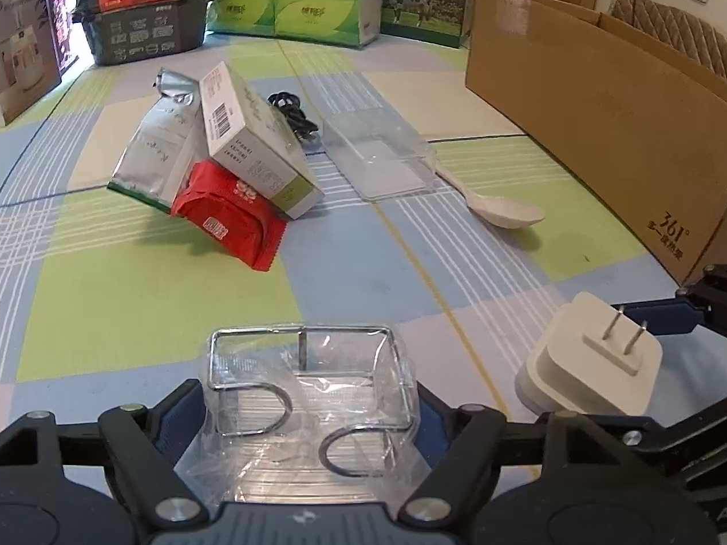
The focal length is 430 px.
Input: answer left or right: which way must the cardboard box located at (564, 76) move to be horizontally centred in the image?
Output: left
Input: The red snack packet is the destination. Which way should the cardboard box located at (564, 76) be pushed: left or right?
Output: left
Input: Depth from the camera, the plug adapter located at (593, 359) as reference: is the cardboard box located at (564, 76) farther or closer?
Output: farther
